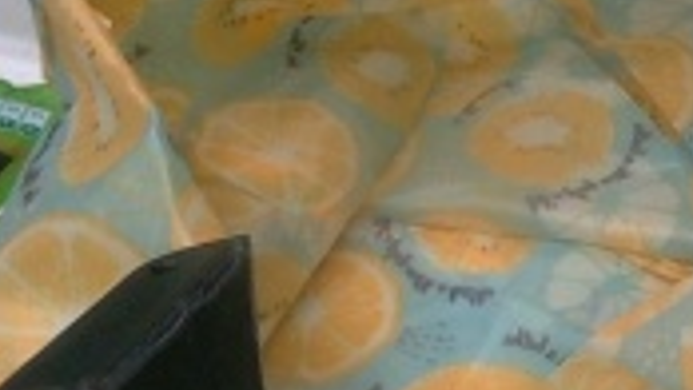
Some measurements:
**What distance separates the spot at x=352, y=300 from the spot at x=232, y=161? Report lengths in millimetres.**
My estimate is 53 mm.

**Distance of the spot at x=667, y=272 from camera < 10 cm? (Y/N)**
N

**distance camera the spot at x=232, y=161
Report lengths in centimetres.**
It's about 24.9 cm away.

